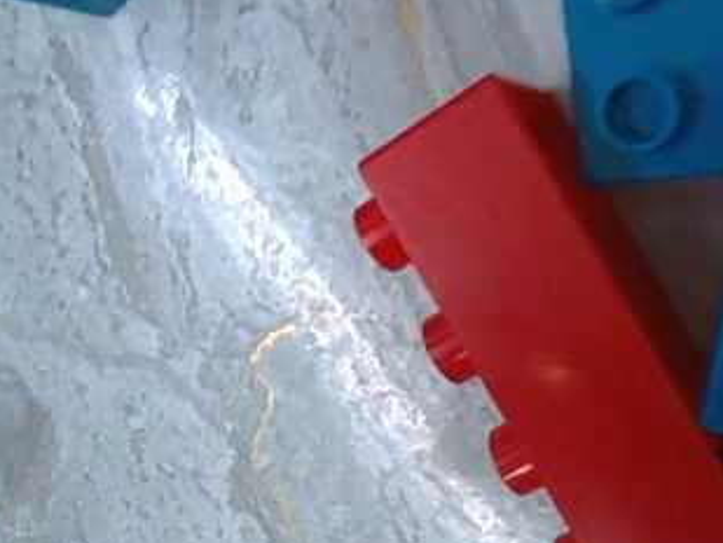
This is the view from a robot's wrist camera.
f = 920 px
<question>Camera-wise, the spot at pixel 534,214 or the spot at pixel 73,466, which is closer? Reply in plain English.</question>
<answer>The spot at pixel 534,214 is closer.</answer>
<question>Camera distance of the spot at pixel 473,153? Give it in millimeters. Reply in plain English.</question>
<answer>Around 100 mm.</answer>
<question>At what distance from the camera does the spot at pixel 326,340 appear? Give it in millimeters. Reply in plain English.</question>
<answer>The camera is 145 mm from the spot at pixel 326,340.</answer>
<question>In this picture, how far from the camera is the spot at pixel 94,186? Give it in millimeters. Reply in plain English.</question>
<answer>Around 157 mm.</answer>
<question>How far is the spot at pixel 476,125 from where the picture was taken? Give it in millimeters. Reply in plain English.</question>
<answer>Depth: 100 mm.</answer>
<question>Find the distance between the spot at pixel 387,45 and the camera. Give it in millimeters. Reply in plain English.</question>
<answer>That's 135 mm.</answer>
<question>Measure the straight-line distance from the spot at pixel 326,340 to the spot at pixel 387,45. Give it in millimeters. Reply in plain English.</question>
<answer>Somewhere around 45 mm.</answer>
